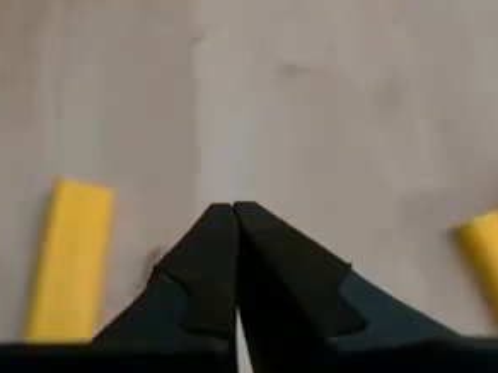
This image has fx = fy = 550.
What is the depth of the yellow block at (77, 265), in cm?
20.1
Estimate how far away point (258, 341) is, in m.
0.082
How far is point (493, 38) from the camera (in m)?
0.351
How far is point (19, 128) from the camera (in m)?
0.234
